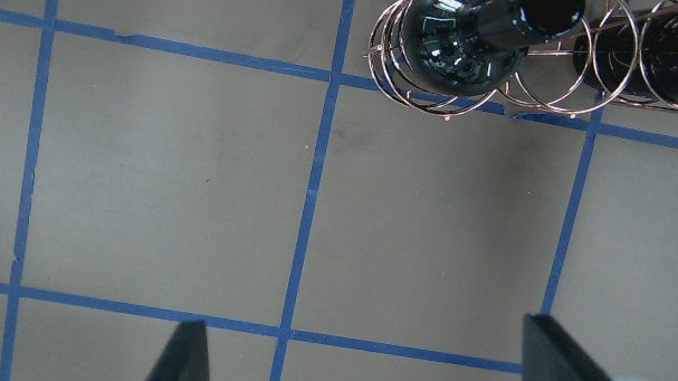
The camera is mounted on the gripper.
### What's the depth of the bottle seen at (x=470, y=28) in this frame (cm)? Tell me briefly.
I'd estimate 26.0 cm.

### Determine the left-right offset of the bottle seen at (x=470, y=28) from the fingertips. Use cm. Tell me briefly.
6.2 cm to the right, more or less.

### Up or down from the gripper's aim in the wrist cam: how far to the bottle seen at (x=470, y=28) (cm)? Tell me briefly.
Shift 10.4 cm up to line up.

